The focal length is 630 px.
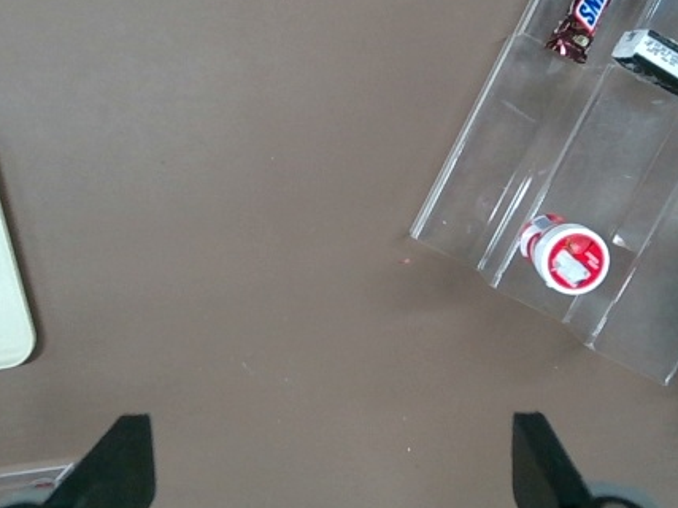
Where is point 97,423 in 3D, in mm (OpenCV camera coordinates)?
(-249, 174, 691)

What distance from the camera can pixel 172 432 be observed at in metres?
0.69

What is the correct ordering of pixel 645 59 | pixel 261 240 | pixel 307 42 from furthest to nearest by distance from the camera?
1. pixel 261 240
2. pixel 307 42
3. pixel 645 59

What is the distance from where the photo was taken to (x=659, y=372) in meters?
0.51

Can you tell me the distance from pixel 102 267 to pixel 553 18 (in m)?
0.50

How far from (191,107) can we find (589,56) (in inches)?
15.05

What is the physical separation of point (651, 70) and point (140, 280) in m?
0.51

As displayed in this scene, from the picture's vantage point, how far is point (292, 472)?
69.0cm

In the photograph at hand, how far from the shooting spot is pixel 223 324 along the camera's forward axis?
660 millimetres

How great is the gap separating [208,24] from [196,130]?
0.10 meters

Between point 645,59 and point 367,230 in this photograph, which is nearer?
point 645,59

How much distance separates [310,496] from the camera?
69.6 centimetres

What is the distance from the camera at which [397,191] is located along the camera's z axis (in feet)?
2.04

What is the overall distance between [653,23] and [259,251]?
43.4cm

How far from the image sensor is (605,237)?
0.58 meters

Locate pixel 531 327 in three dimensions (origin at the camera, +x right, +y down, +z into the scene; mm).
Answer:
(198, 76, 647)

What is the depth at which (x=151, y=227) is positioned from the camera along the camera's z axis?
639mm

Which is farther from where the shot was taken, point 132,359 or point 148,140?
point 132,359

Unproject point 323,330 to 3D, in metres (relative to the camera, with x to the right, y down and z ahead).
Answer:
(-0.016, 0.078, 0.656)

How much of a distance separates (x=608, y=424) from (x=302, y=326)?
339mm

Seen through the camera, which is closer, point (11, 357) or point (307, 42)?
point (307, 42)

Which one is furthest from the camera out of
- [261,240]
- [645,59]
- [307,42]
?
[261,240]

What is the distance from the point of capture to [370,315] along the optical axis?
0.65m
